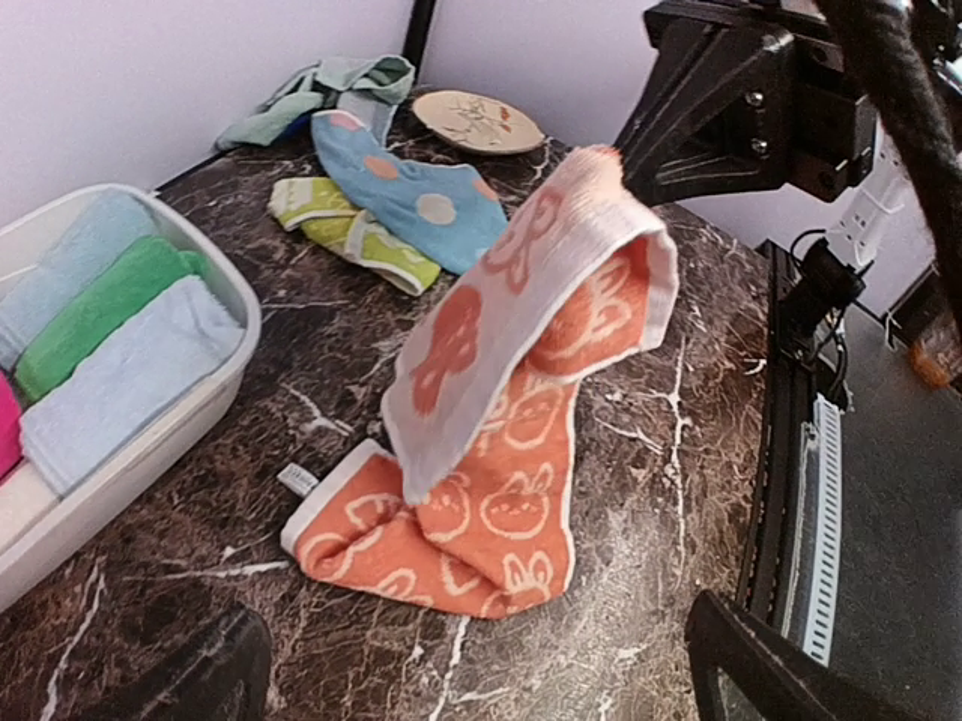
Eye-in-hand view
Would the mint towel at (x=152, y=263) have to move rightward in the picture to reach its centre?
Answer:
yes
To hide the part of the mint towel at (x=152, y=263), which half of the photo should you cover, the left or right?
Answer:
left
